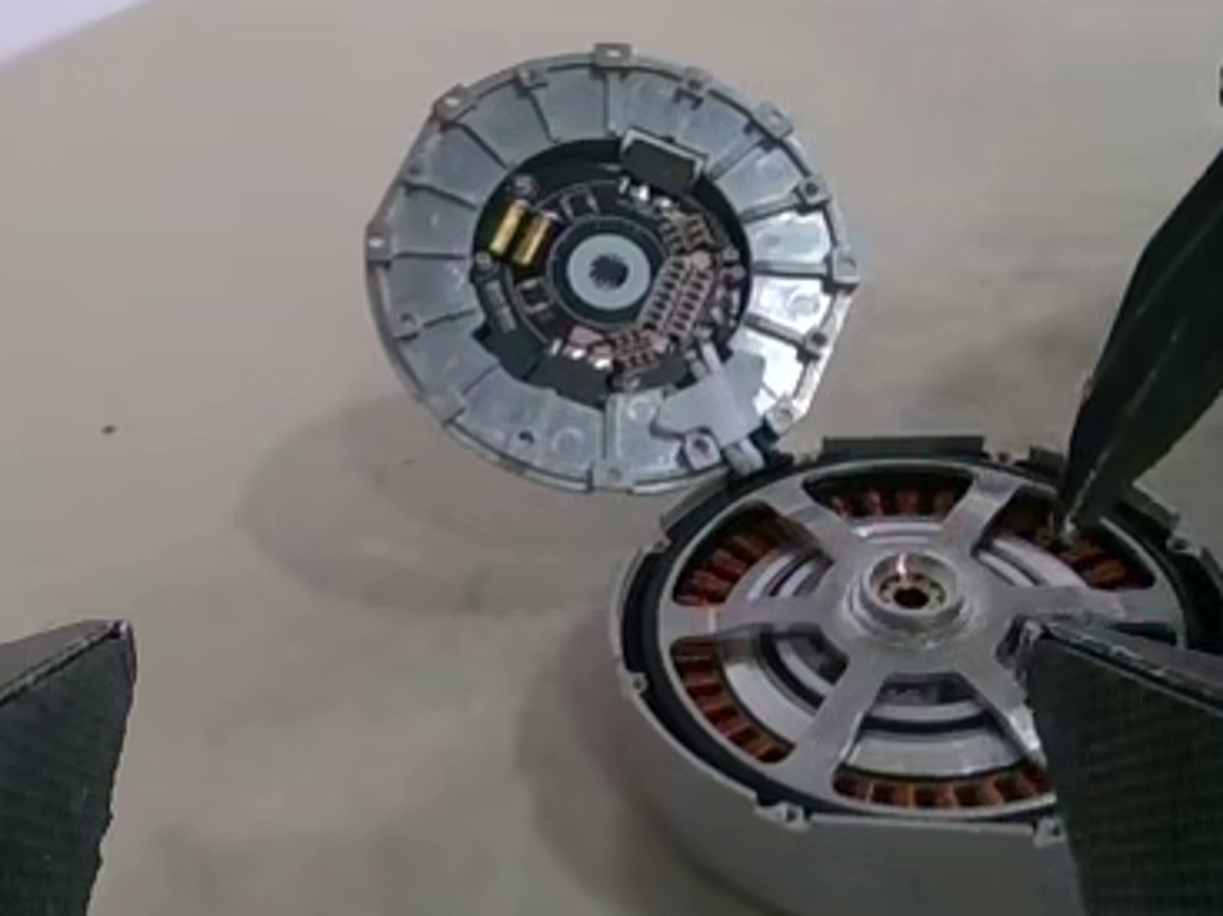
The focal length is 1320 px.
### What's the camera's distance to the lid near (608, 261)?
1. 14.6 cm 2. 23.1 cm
2.

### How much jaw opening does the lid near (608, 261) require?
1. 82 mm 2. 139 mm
1.

